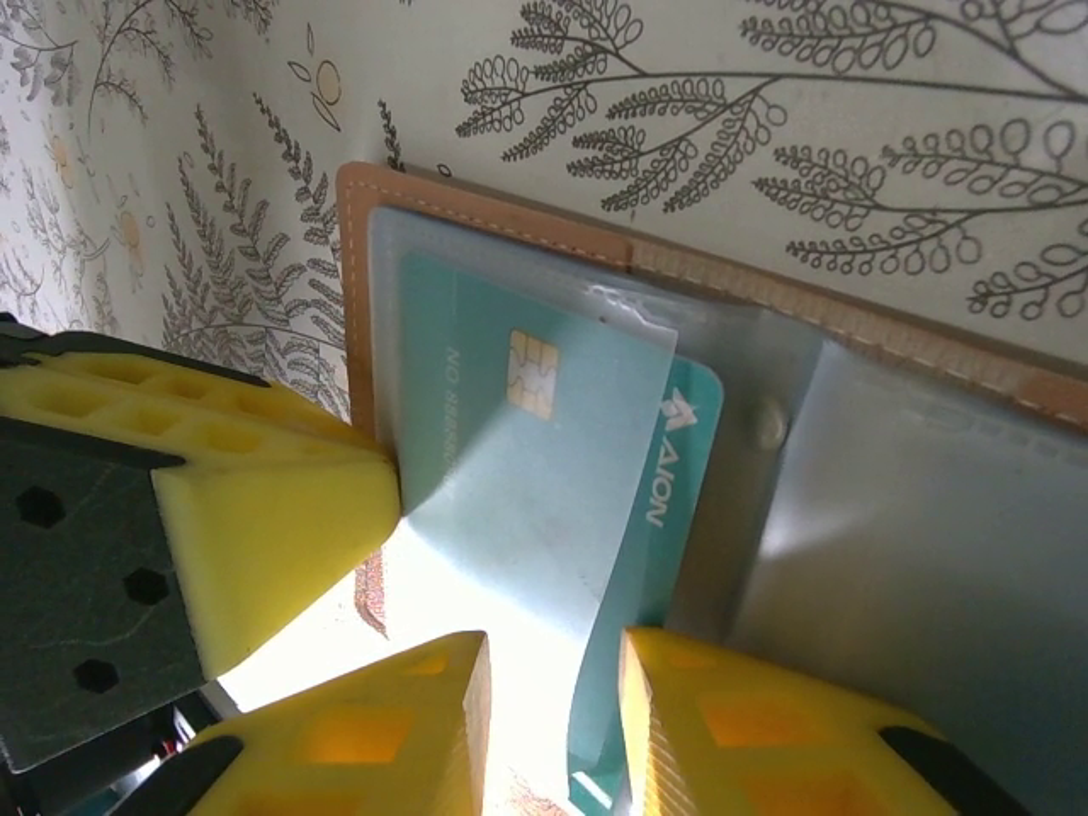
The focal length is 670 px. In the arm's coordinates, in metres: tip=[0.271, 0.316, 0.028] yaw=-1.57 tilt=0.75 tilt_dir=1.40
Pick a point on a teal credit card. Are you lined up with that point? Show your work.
Teal credit card: at (655, 539)
Going straight down, the gripper lands at: (590, 635)
Gap right in the image: about 0.011 m
Gap up in the image: about 0.020 m
Image right, in the arm's axes = (cos(yaw), sin(yaw)) = (cos(-1.57), sin(-1.57)) = (0.001, -1.000)
Image up, in the arm's axes = (-sin(yaw), cos(yaw)) = (1.000, 0.001)
Move = gap right * image right + gap up * image up = 0.011 * (0.001, -1.000) + 0.020 * (1.000, 0.001) = (0.020, -0.011) m
Goal = tip + move = (0.271, 0.316) + (0.020, -0.011) = (0.291, 0.305) m
Length of the move = sqrt(0.020^2 + (-0.011)^2) = 0.023 m
Lined up (within 0.02 m)? 0.023 >= 0.02, so no
